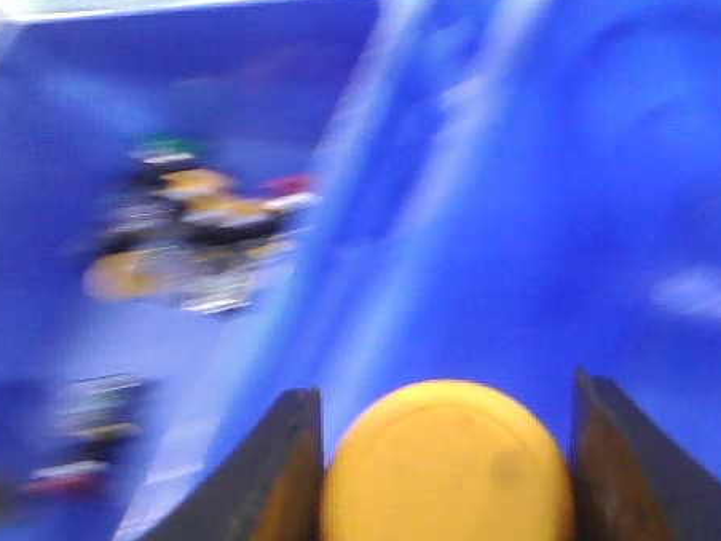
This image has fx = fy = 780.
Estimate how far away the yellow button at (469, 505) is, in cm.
10.4
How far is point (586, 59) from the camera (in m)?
0.268
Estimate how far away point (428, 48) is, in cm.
30.2
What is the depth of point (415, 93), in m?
0.294
